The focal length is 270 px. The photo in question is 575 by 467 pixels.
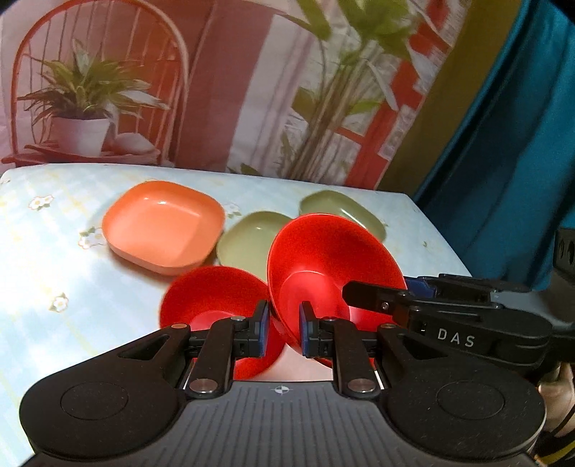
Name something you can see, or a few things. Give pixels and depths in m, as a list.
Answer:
- table (54, 259): 0.241 m

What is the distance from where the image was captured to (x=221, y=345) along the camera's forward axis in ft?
0.270

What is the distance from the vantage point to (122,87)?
14.47 inches

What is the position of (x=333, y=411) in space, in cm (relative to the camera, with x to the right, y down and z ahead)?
(1.2, 3.8, 5.1)

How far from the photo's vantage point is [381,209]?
0.584 meters

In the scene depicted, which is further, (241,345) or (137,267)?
(137,267)

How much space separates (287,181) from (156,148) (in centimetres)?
28.6

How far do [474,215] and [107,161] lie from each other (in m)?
0.842

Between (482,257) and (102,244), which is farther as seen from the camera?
(482,257)

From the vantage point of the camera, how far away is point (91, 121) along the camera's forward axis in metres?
0.389

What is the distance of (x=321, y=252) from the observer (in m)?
0.212

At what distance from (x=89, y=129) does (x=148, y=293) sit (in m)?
0.387

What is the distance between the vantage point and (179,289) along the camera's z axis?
237 mm

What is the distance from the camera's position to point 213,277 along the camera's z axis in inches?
10.30

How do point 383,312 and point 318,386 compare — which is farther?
point 383,312

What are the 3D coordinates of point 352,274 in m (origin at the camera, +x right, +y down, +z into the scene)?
(0.057, 0.026, 0.211)

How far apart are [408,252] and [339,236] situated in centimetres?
34.9

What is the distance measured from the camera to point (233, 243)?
339mm
